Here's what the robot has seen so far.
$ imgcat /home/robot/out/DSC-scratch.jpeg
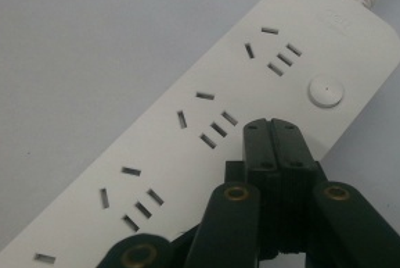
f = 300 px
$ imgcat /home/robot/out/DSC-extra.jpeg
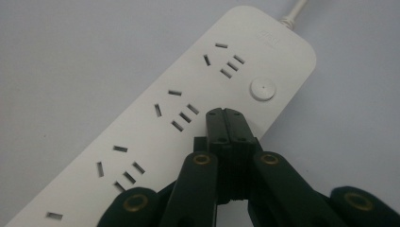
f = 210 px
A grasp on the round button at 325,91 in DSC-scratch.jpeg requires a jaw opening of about 0.6 inches.
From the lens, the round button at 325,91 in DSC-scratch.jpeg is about 4.9 inches away.
